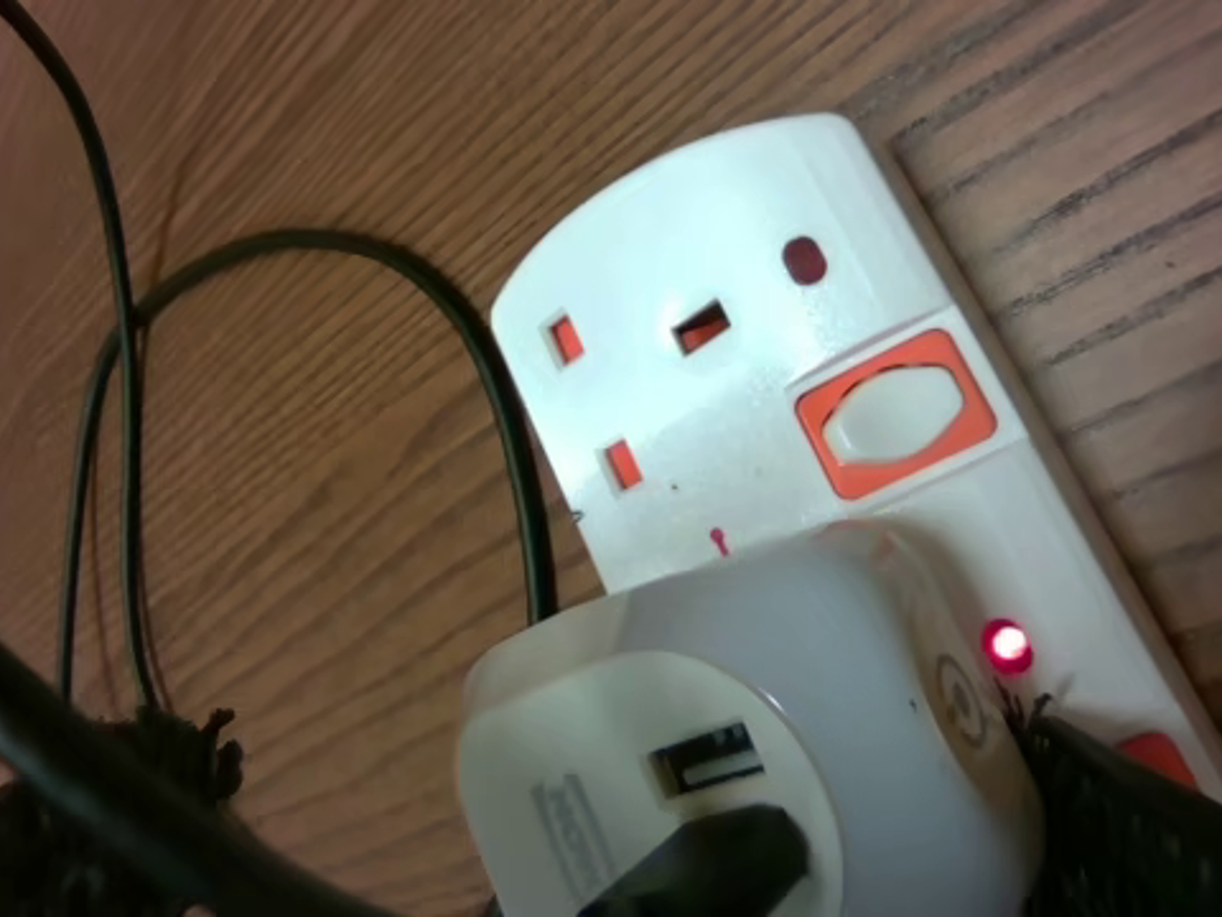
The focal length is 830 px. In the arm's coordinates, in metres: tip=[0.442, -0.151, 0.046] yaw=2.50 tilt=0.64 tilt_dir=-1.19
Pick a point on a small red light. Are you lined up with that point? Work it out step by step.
Small red light: pixel (1006, 640)
Spot straight below the gripper: (614, 758)
Offset right in the picture ~ 0.037 m
Offset up in the picture ~ 0.011 m
Picture right, in the arm's axes = (cos(yaw), sin(yaw)) = (cos(2.50), sin(2.50)) = (-0.801, 0.598)
Picture up, in the arm's axes = (-sin(yaw), cos(yaw)) = (-0.598, -0.801)
Move = offset right * picture right + offset up * picture up = 0.037 * (-0.801, 0.598) + 0.011 * (-0.598, -0.801) = (-0.036, 0.013) m
Goal = tip + move = (0.442, -0.151) + (-0.036, 0.013) = (0.406, -0.138) m
Length of the move = sqrt((-0.036)**2 + 0.013**2) = 0.038 m
Lined up (within 0.02 m)? 0.038 >= 0.02, so no
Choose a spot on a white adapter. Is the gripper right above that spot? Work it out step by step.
White adapter: pixel (767, 678)
Spot straight below the gripper: (614, 758)
Offset right in the picture ~ 0.019 m
Offset up in the picture ~ 0.014 m
Picture right, in the arm's axes = (cos(yaw), sin(yaw)) = (cos(2.50), sin(2.50)) = (-0.801, 0.598)
Picture up, in the arm's axes = (-sin(yaw), cos(yaw)) = (-0.598, -0.801)
Move = offset right * picture right + offset up * picture up = 0.019 * (-0.801, 0.598) + 0.014 * (-0.598, -0.801) = (-0.024, 0.000) m
Goal = tip + move = (0.442, -0.151) + (-0.024, 0.000) = (0.418, -0.151) m
Length of the move = sqrt((-0.024)**2 + 0.000**2) = 0.024 m
Lined up (within 0.02 m)? 0.024 >= 0.02, so no
